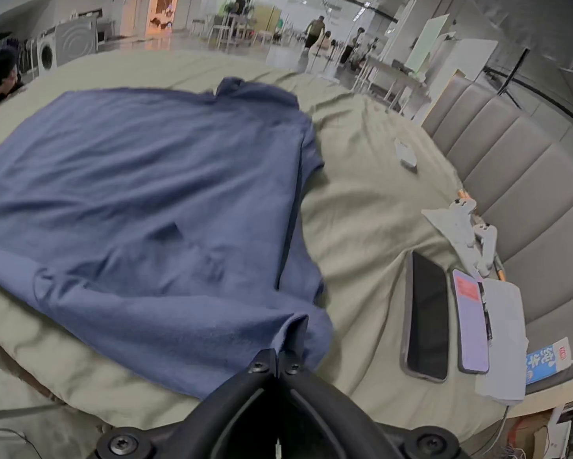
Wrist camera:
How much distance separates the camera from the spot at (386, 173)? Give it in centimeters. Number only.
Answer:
39.8
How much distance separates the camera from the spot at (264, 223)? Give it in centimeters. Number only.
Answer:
21.6
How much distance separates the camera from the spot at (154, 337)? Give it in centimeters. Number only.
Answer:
11.7
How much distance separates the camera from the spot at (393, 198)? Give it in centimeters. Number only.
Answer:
35.0
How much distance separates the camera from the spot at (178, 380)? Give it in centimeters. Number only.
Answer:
11.2
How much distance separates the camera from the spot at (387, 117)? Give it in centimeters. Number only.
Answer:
72.4
